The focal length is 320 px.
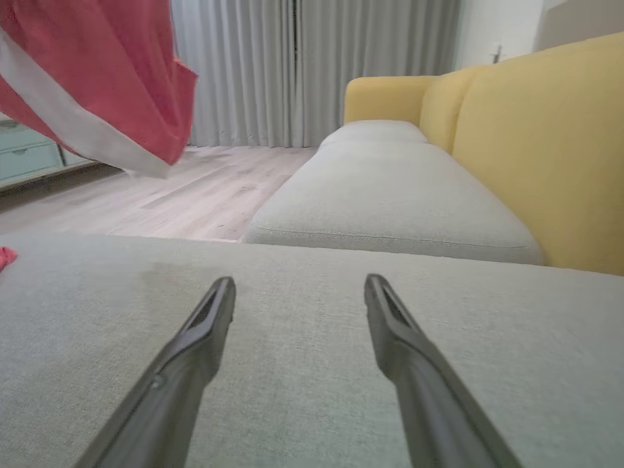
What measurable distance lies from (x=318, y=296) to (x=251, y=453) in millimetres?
159

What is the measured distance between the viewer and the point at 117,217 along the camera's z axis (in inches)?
64.56

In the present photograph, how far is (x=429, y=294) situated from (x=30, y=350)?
0.359 m

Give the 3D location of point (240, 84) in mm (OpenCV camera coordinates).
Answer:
(-792, -1632, 3605)

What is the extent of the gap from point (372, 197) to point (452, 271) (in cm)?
34.0

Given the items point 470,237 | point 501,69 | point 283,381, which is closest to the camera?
point 283,381

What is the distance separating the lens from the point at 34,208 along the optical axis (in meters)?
1.778

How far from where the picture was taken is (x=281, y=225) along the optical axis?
63.0 centimetres

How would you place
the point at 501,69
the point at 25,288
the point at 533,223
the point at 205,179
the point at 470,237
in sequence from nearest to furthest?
1. the point at 25,288
2. the point at 470,237
3. the point at 533,223
4. the point at 501,69
5. the point at 205,179

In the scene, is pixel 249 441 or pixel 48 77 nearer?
pixel 249 441

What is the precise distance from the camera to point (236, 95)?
3653mm

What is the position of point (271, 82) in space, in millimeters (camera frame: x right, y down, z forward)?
(-439, -1621, 3541)

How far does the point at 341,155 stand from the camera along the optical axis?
1103 mm

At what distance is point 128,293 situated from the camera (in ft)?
1.027

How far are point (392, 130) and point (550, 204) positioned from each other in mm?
1416

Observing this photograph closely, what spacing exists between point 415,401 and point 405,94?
109.64 inches

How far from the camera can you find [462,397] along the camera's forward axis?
0.062 m

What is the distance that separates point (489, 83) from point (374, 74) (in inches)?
98.86

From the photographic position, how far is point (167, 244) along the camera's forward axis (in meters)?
0.444

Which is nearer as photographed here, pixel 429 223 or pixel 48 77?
pixel 48 77

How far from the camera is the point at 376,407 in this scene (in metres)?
0.198

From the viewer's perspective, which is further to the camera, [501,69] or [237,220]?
[237,220]

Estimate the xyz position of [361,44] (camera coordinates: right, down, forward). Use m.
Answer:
(0.476, -1.851, 3.292)
